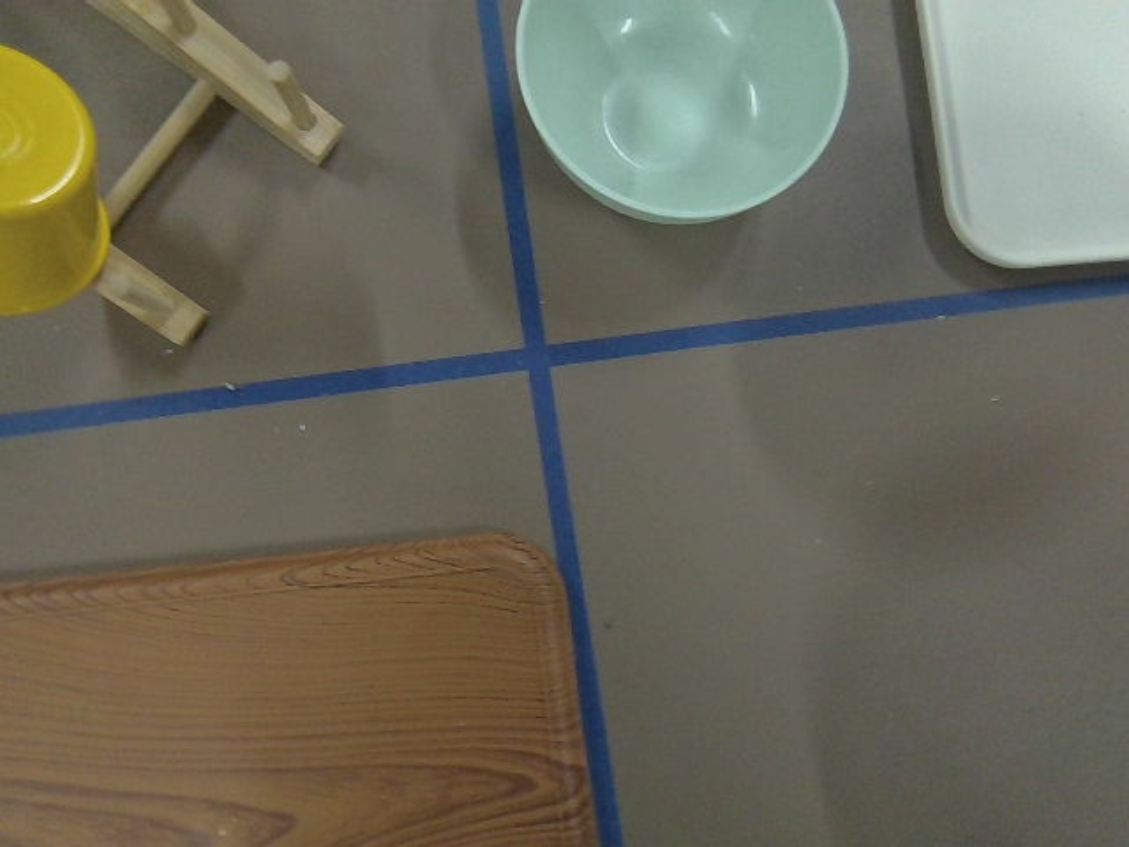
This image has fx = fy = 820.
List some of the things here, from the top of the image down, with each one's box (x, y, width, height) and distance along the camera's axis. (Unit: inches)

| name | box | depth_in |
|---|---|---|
| light green bowl | [517, 0, 332, 222] | 14.6 |
| white tray | [917, 0, 212, 266] | 15.3 |
| yellow cup | [0, 46, 109, 270] | 10.8 |
| brown wooden tray | [0, 536, 596, 311] | 13.5 |

